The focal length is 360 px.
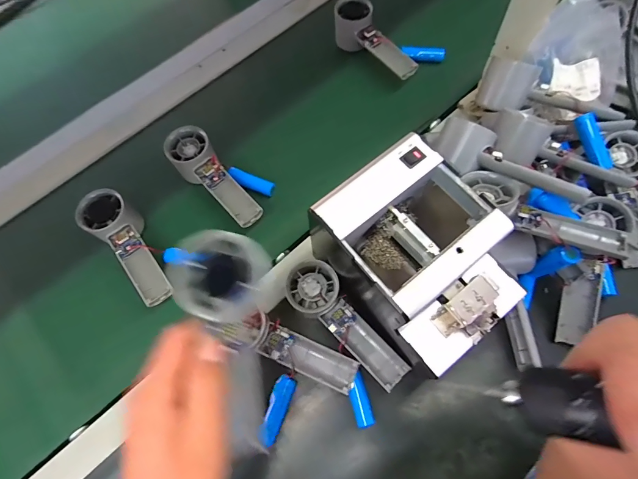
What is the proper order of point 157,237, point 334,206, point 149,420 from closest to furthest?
point 149,420, point 334,206, point 157,237

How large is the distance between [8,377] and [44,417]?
6.4 centimetres

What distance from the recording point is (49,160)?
0.537m

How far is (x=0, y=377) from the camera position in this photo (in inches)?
16.15

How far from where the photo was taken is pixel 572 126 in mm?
420

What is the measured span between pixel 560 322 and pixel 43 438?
58.2 centimetres

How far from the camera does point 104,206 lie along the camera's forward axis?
0.436 metres

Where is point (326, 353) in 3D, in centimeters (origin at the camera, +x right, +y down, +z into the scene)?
(0.8, 12.1, 38.1)

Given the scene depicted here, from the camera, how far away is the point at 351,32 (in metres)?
0.549

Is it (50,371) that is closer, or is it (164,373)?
(164,373)

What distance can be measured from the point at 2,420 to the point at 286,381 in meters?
0.321

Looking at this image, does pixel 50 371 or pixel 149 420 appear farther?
pixel 50 371

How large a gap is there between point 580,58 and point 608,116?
0.093 meters

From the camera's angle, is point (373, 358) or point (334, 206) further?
point (373, 358)

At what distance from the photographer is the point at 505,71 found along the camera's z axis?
16.35 inches

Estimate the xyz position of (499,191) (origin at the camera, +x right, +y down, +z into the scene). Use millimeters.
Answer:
(186, -49, 369)

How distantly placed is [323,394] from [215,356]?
0.632 feet

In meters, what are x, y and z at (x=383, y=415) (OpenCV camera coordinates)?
(0.069, 0.189, 0.385)

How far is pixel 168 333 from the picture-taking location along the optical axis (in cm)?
24.7

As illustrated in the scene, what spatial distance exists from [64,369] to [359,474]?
1.142 ft

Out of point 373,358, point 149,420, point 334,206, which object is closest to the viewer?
point 149,420

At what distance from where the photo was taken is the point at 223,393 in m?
0.236

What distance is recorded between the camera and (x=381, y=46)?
1.772 ft
